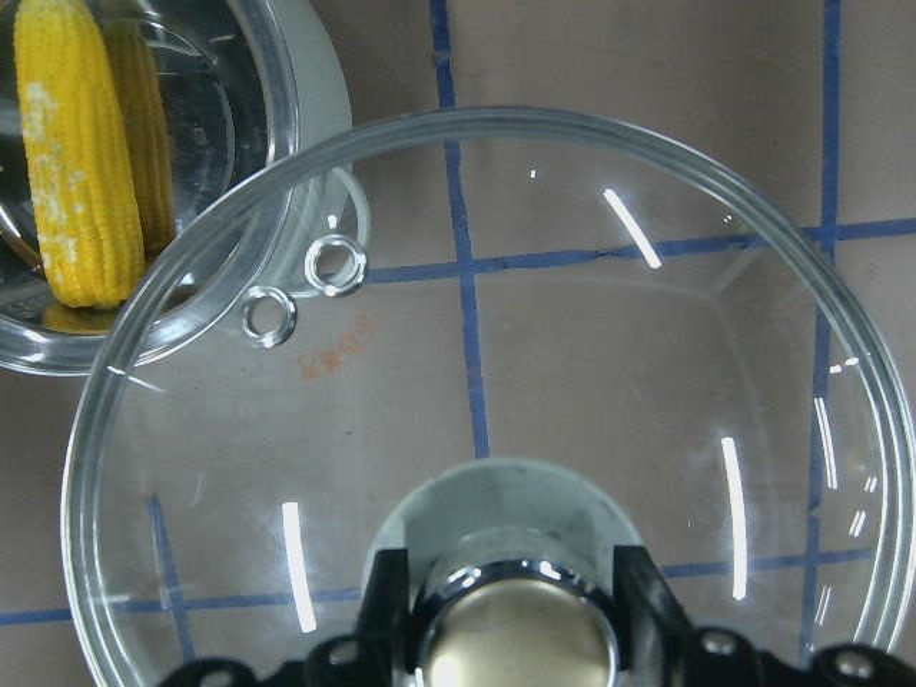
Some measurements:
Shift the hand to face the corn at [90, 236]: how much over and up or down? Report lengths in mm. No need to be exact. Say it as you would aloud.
Left two hundred twelve millimetres, up ninety-three millimetres.
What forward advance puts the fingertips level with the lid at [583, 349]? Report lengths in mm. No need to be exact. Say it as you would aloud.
Two hundred ninety-eight millimetres.
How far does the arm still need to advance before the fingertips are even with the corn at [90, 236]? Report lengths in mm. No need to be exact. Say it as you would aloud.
Two hundred ten millimetres.
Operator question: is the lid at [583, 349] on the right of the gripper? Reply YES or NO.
YES.
